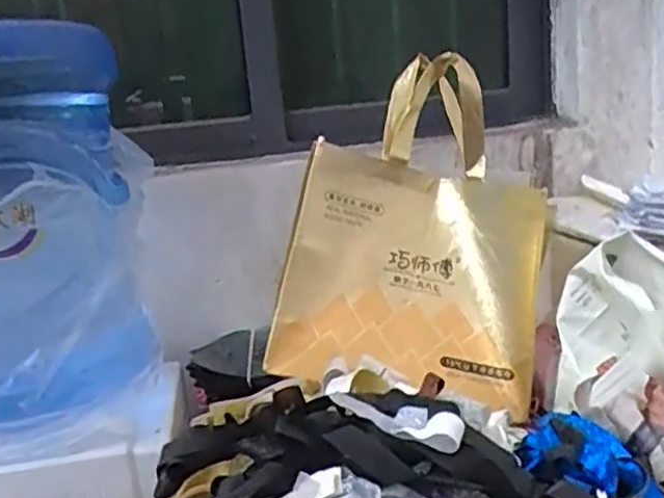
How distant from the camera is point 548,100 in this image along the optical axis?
129.0 centimetres

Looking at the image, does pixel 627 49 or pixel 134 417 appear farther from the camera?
pixel 627 49

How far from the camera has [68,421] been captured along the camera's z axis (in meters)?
0.685

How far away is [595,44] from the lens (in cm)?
119.5

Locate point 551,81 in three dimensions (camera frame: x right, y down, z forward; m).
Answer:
(0.387, -0.295, 1.266)

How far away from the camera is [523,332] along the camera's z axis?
2.905 ft

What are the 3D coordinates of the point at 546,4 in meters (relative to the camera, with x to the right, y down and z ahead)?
(0.386, -0.441, 1.296)

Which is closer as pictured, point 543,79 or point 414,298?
point 414,298

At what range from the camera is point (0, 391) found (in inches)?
26.22

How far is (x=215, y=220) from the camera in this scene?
1.039 meters

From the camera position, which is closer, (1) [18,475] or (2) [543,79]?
(1) [18,475]

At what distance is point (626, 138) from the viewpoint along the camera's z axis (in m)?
1.240

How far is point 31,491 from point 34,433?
57 mm

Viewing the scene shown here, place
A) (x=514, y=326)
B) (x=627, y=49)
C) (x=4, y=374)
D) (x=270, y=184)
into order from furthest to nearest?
1. (x=627, y=49)
2. (x=270, y=184)
3. (x=514, y=326)
4. (x=4, y=374)

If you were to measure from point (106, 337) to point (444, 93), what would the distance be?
1.791 feet

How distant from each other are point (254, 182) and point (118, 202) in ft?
1.031

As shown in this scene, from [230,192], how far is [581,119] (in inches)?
23.33

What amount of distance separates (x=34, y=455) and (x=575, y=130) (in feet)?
3.042

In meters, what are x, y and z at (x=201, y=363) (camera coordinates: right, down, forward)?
(-0.170, 0.148, 0.932)

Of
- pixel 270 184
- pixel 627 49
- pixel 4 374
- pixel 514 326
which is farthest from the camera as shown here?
pixel 627 49

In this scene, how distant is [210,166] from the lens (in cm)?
109.2

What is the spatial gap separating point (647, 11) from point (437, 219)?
0.612 metres

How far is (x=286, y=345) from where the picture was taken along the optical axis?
871 mm
